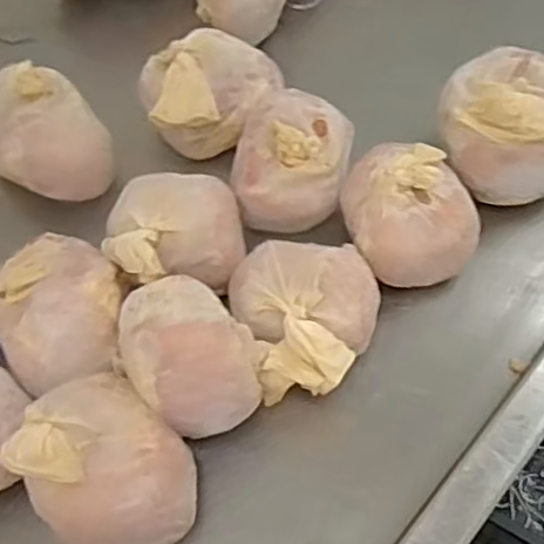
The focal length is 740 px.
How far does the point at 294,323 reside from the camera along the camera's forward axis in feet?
1.866

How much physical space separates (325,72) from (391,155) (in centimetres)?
22.6

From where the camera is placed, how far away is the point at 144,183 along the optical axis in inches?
25.92

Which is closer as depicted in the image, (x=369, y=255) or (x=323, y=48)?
(x=369, y=255)

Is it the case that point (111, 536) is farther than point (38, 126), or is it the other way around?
point (38, 126)

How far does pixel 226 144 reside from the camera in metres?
0.752

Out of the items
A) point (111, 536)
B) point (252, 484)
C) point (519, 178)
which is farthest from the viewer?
point (519, 178)

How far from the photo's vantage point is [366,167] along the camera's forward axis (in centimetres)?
66.8

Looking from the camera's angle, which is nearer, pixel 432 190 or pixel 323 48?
pixel 432 190

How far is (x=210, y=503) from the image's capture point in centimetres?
57.3

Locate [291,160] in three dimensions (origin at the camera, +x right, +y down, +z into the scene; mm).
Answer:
(17, -96, 660)

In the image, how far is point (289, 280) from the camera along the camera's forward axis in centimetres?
59.2

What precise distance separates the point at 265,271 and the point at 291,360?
0.251 feet

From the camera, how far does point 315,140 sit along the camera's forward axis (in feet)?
2.192

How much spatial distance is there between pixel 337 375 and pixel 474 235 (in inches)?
7.05

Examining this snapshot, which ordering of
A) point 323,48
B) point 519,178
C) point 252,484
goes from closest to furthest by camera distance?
1. point 252,484
2. point 519,178
3. point 323,48

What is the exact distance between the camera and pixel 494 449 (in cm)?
54.0

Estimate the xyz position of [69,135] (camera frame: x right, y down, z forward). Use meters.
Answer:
(-0.187, -0.125, 0.703)

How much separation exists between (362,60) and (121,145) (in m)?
0.287

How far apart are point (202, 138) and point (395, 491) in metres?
0.387

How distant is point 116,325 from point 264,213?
6.62 inches

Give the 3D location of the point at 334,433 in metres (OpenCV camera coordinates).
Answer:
(0.051, 0.131, 0.594)

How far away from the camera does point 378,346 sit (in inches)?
25.50
